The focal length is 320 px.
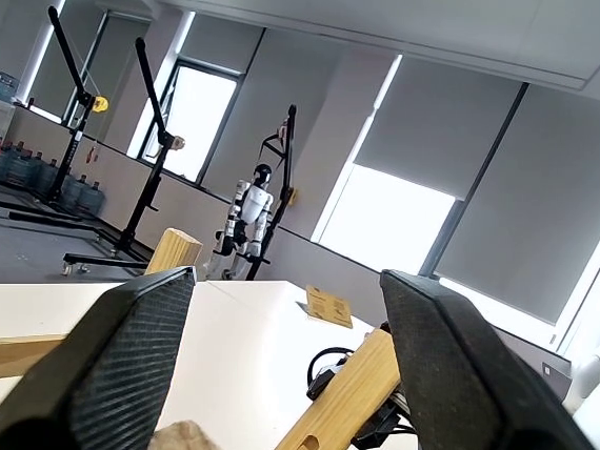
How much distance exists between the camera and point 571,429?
0.142 feet

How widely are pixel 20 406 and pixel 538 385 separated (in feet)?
0.26

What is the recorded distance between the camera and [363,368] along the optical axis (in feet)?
0.77

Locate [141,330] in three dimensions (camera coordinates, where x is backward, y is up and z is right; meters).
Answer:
(-0.067, -0.023, -0.034)

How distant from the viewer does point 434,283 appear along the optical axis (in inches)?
3.17

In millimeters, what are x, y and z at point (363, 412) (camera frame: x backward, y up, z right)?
(-222, -136, 46)

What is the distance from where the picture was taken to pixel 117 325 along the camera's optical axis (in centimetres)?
6.0

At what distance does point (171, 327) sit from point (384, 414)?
0.726 ft

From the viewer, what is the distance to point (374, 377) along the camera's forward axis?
22.9cm

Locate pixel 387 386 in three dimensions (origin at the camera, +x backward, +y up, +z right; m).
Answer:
(-0.226, -0.118, 0.064)

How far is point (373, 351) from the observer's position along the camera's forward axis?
23.8cm

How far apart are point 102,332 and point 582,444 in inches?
3.08

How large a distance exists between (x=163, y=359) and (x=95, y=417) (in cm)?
2.7

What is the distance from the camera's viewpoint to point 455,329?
2.42 inches

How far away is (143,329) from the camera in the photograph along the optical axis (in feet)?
0.22

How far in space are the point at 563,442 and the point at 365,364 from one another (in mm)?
209

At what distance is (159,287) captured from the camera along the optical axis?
76mm
